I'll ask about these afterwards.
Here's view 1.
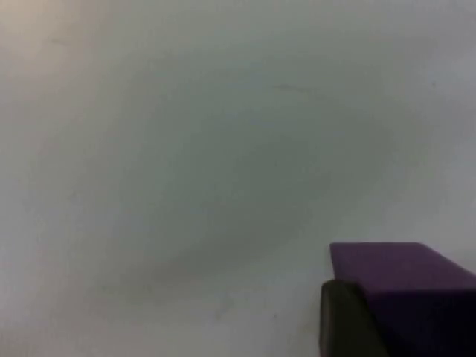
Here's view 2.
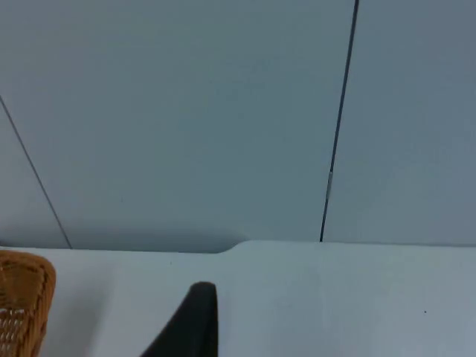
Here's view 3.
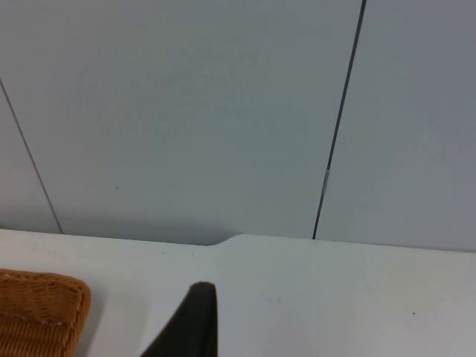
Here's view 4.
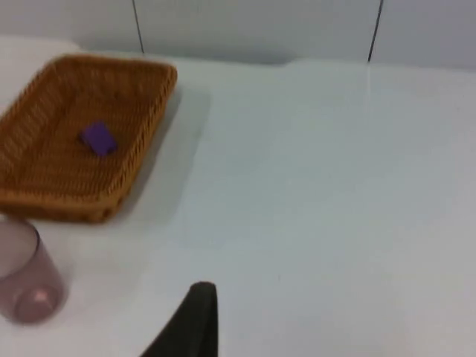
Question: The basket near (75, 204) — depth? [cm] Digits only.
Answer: 50.0

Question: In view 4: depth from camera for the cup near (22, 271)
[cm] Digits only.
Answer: 40.5

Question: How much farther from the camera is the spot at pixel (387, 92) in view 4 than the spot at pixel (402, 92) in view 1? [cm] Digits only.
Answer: 51.9

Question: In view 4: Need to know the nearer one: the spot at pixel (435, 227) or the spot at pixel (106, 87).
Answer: spot at pixel (435, 227)

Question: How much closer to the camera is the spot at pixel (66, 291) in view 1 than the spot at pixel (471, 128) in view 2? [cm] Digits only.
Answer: 38.9

